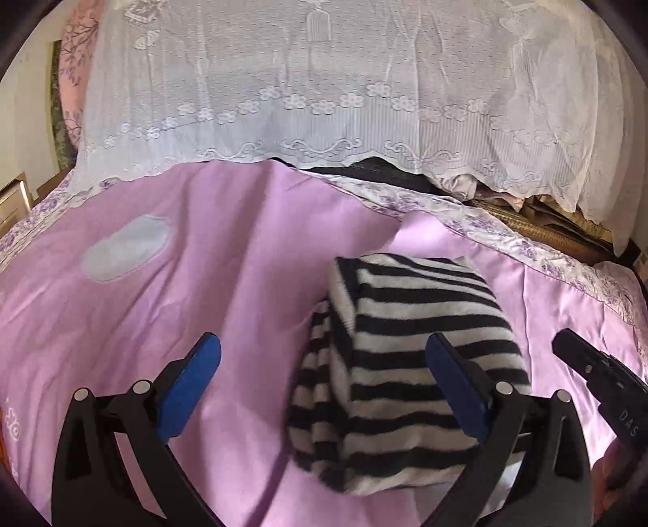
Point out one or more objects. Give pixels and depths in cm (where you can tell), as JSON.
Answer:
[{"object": "pink bedsheet", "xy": [202, 264], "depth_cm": 26.5}, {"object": "folded black-and-white striped knit garment", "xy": [409, 365], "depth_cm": 15.5}, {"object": "white lace cover", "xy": [344, 93]}]

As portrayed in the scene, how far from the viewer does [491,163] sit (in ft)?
1.39

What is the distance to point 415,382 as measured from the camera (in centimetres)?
14.5

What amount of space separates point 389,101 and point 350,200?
250mm

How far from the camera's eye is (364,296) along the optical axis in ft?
0.64

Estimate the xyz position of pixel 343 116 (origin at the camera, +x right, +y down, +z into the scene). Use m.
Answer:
(0.047, -0.319, 0.463)

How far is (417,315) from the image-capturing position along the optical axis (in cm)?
18.3

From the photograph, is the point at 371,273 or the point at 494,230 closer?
the point at 371,273

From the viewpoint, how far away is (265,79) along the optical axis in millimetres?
419

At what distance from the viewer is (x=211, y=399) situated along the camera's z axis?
142 millimetres

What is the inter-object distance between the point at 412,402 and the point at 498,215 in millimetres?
532

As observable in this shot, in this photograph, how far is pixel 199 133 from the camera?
0.50 m

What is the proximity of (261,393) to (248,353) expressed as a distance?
0.03m

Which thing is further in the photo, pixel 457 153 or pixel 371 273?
pixel 457 153

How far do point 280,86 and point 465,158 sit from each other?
43.3 cm

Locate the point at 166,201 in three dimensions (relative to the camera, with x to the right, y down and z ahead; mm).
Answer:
(-283, -117, 380)

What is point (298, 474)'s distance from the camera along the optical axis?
0.390 ft

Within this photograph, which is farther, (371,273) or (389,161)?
(389,161)
